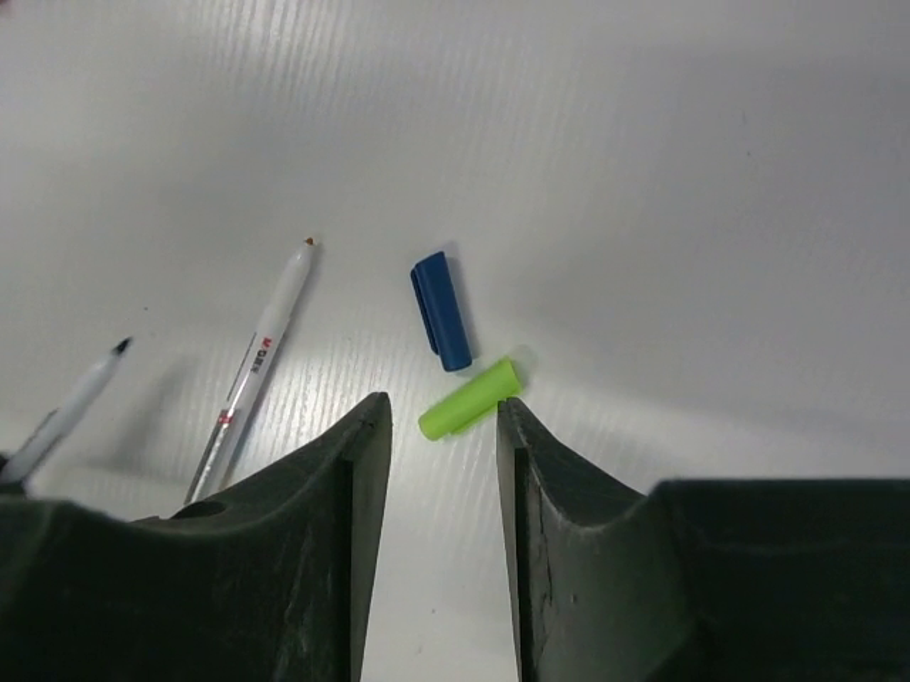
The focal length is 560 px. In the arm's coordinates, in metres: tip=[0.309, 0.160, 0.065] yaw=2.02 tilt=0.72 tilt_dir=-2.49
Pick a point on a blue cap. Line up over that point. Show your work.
Blue cap: pixel (431, 277)
Going straight down, the gripper lands at: (483, 355)
Error right in the image ≈ -0.017 m
Error up in the image ≈ 0.029 m
Image right, in the arm's axes = (cos(yaw), sin(yaw)) = (cos(2.02), sin(2.02)) = (-0.434, 0.901)
Image up, in the arm's axes = (-sin(yaw), cos(yaw)) = (-0.901, -0.434)
Move = error right × image right + error up × image up = -0.017 × (-0.434, 0.901) + 0.029 × (-0.901, -0.434) = (-0.019, -0.028) m
Target = tip + move = (0.309, 0.160) + (-0.019, -0.028) = (0.290, 0.132) m
Distance to move = √((-0.019)² + (-0.028)²) = 0.034 m
Lined up before the move (within 0.02 m)? 0.034 ≥ 0.02, so no
